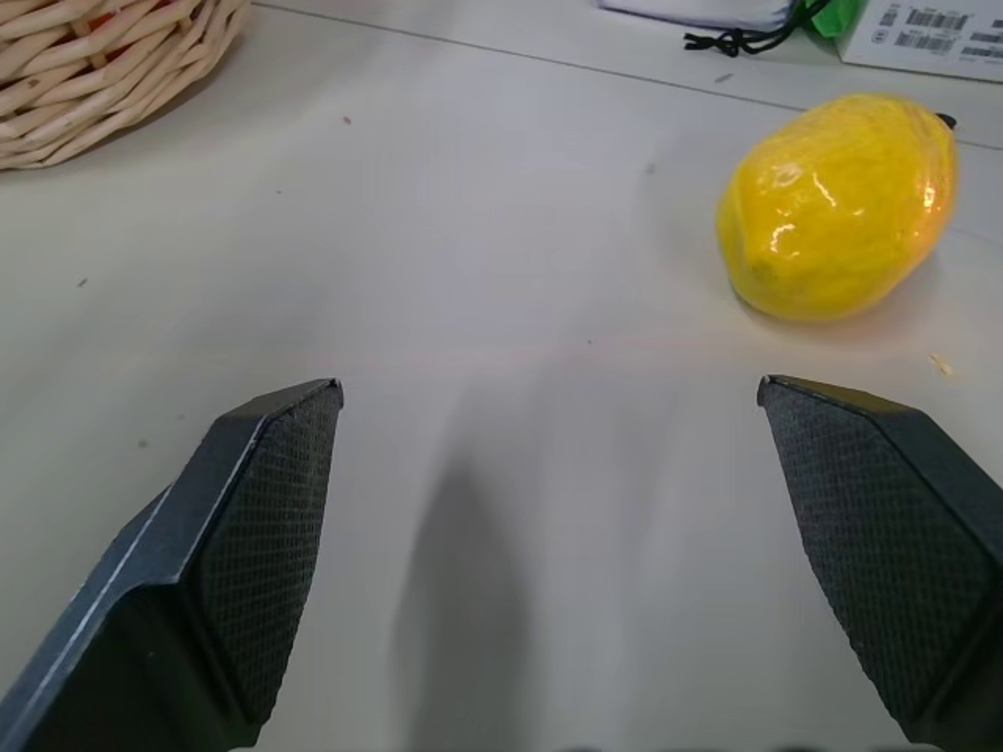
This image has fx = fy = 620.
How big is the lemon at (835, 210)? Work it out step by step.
Actual span ≈ 7.4 cm
Opposite edges: (729, 279), (951, 136)
Apparent span = √((951 - 729)² + (279 - 136)²) = 264 px
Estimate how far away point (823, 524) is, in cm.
8.3
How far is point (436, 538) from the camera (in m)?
0.127
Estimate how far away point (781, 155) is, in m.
0.160
